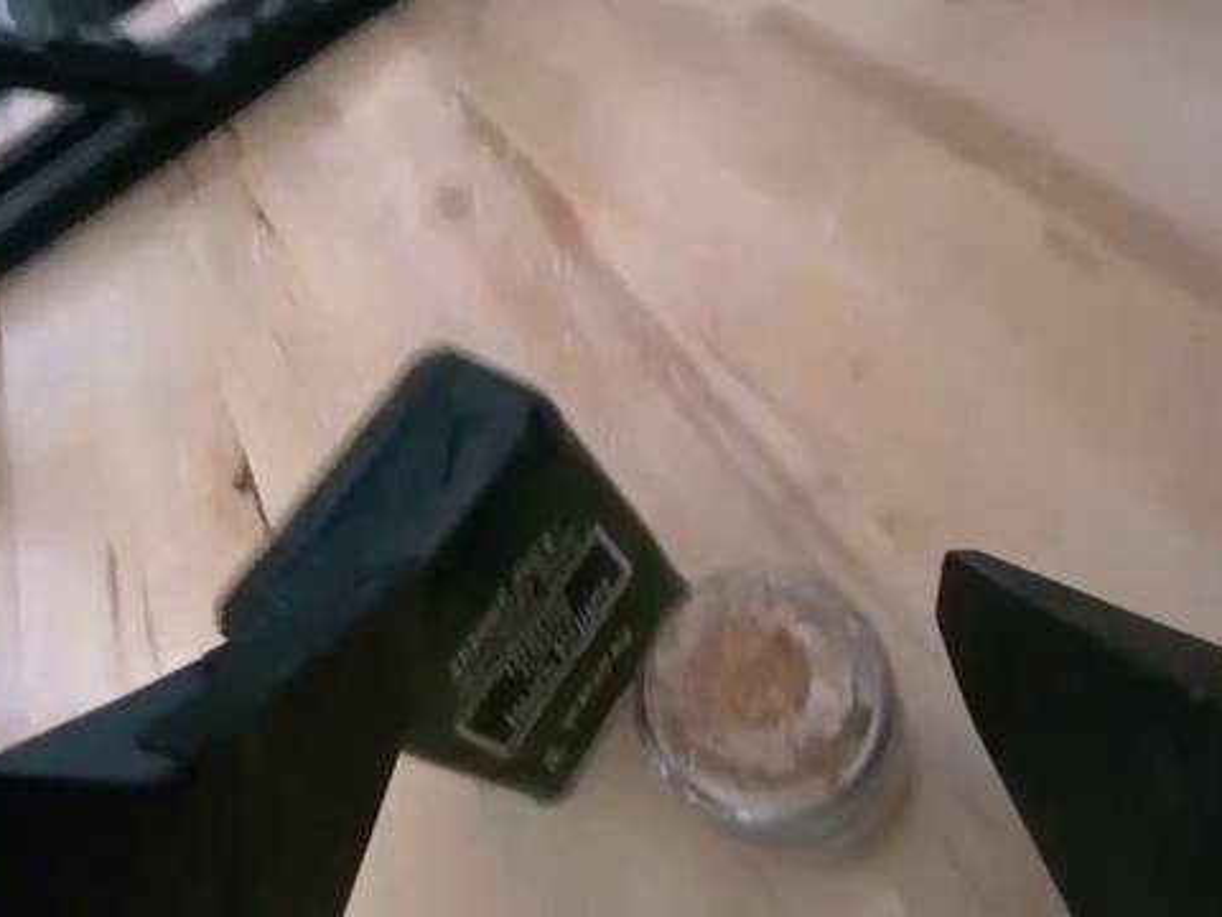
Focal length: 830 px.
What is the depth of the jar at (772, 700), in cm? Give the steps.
Physical span ≈ 4.0 cm
Edges: (765, 843), (778, 579)
Span in pixels = √((778 − 765)² + (843 − 579)²) = 264 px
Depth = focal length × physical span ÷ span in pixels = 830 × 4.0 ÷ 264 = 12.6 cm
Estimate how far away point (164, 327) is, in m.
0.316
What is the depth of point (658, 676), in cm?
12.4
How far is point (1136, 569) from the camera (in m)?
0.161
